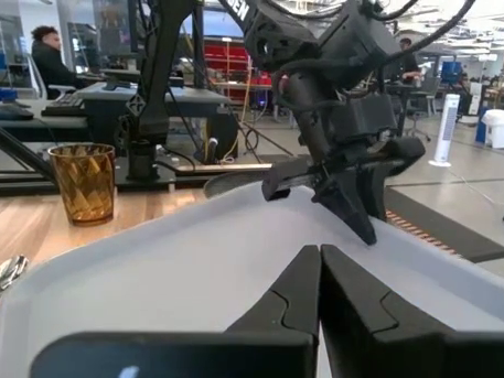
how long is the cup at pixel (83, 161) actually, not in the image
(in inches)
About 5.1 inches.

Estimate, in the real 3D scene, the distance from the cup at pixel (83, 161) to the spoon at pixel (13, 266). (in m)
About 0.162 meters.

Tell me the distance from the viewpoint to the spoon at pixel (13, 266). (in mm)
About 427 millimeters.

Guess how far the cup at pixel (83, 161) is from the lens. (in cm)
About 50.7 centimeters.

